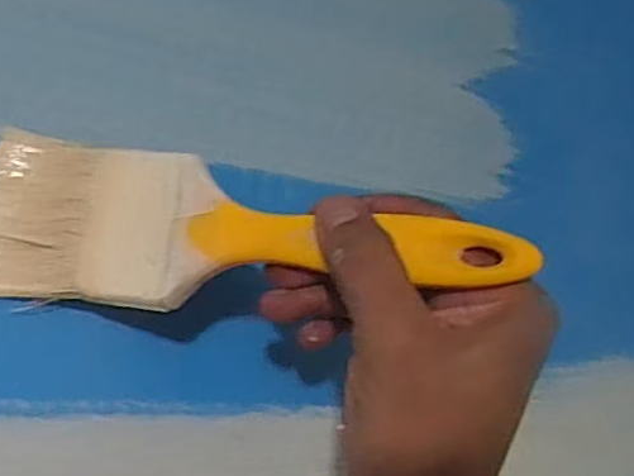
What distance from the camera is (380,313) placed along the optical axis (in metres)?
0.234

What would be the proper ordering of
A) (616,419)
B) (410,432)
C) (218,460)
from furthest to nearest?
(616,419)
(218,460)
(410,432)

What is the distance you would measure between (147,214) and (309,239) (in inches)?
2.59

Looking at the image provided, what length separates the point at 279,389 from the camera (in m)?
0.346

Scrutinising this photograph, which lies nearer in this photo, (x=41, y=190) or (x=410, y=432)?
(x=410, y=432)

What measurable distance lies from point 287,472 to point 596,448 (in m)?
0.655

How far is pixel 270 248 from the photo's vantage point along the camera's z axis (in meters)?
0.268

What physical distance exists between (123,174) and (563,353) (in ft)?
2.504

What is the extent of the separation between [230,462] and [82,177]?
147 mm

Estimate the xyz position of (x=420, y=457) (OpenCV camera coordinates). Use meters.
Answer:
(0.033, 0.070, 0.238)

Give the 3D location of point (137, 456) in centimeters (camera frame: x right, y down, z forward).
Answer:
(-8.1, 9.9, 32.8)

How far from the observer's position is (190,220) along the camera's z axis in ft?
0.909

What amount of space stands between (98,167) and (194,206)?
0.046 m

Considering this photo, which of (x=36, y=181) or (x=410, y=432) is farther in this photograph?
(x=36, y=181)

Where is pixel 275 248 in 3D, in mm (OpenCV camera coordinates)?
(-15, 4, 268)

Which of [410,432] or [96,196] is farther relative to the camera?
[96,196]

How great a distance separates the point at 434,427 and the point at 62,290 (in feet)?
0.493

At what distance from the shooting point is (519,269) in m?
0.254

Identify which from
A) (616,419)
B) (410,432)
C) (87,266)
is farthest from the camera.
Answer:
(616,419)

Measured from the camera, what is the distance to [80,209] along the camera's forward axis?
28.5cm

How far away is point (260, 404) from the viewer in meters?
0.342

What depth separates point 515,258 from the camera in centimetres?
25.2

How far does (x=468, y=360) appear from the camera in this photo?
0.796ft
